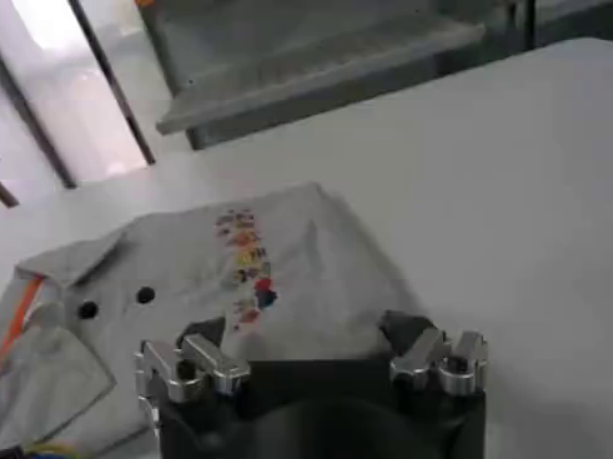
Q: distance from camera to the shirt at (206, 281) (mm)?
A: 288 mm.
Q: Can you tell how far the surface at (603, 61) is from the camera (mm)?
A: 498 mm.
Q: Taking 300 mm as the threshold, is the surface at (440, 104) beyond it from the camera?
A: Yes.
